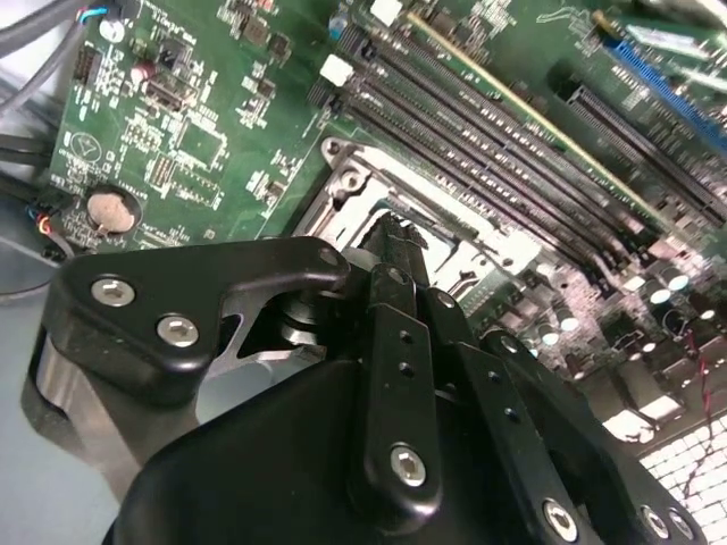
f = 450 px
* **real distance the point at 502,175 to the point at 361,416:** 0.136 m.
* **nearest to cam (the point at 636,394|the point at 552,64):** The point at 552,64.
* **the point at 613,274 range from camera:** 0.191 m.
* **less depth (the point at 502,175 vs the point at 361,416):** The point at 361,416.
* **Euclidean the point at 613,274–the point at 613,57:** 0.086 m.
